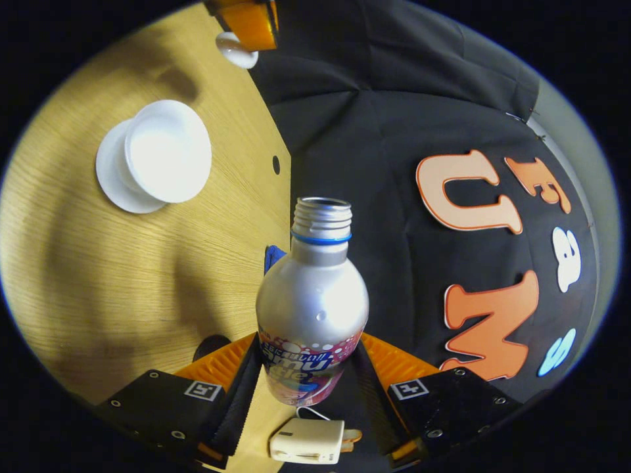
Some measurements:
Question: Of the point at (280, 350) and the point at (401, 185), which sits deeper in the scene? Answer in a sentence.
Answer: The point at (401, 185) lies farther out.

Question: what is distance of the point at (336, 338) to the camera
(Unit: cm) Tell me briefly.
Answer: Looks like 8.8 centimeters.

Question: Could you estimate how far the point at (338, 277) is from the camera, in cm? Answer in a sentence.
Answer: It's roughly 9.2 centimeters from the lens.

Question: Find the distance between the point at (280, 350) and the point at (336, 338). (Unit: cm) Tell me briefly.
Answer: Just about 3.0 centimeters.

Question: Range to the point at (336, 245), in cm? Answer in a sentence.
Answer: It's about 8.9 centimeters away.

Question: From this vantage point, how far off is the point at (369, 172), in cm? Tell me briefly.
Answer: 50.5 centimeters, roughly.

Question: The point at (367, 112) is less than 100 centimeters from camera, true? (yes/no)
Answer: Yes.

